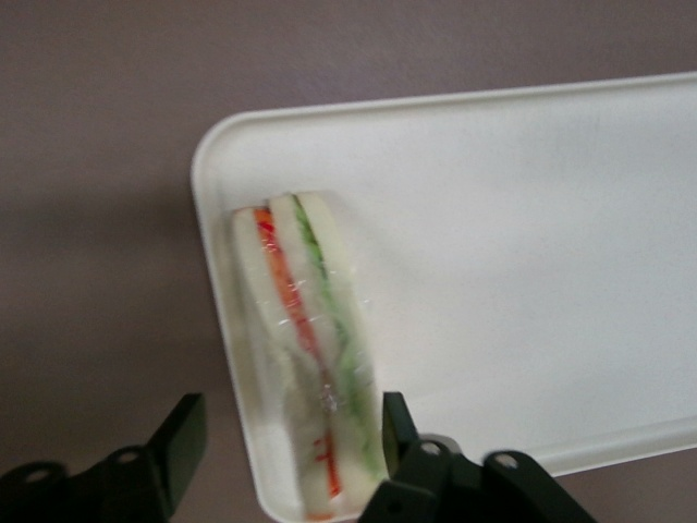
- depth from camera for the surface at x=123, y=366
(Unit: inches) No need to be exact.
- 10 in
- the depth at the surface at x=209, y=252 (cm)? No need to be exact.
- 23 cm
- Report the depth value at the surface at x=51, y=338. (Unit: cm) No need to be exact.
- 24 cm
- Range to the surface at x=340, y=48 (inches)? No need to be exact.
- 9 in
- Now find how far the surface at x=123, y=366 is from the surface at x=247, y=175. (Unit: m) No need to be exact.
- 0.14 m
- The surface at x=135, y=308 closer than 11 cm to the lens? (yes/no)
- no
